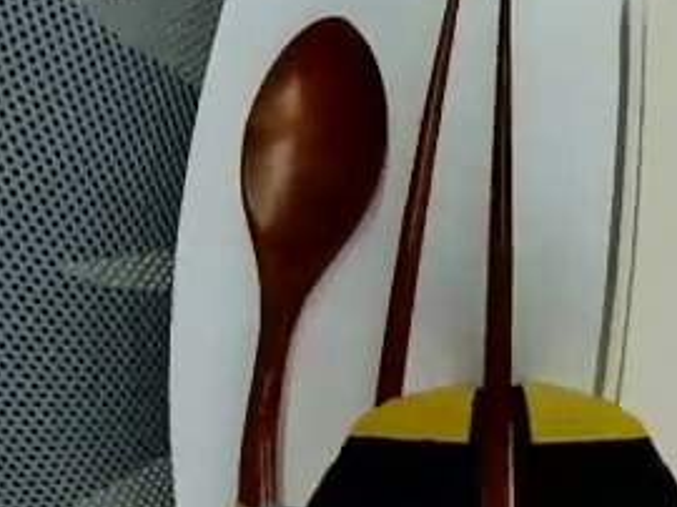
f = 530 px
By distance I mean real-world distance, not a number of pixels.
### Let me check the distance from the spot at pixel <186, 106> to the spot at pixel <565, 307>.
13.9 centimetres.

### Let me check the distance from the spot at pixel <608, 372> to the spot at pixel <156, 56>.
16.7 centimetres.

### Let me check the distance from the spot at pixel <239, 116> to the spot at pixel <557, 335>.
10.8 centimetres.

### Tell me if the spot at pixel <186, 106> is farther away than the spot at pixel <608, 372>. Return a boolean.
True

### What distance is the spot at pixel <510, 146> from the camera at?
12.9 centimetres.

### Depth check: is the spot at pixel <156, 56> in front of the spot at pixel <557, 335> from the camera's point of view? Return a boolean.
False

### Going by depth from the camera, is the spot at pixel <565, 307> the nearer one relative to the spot at pixel <239, 116>? Return a boolean.
True

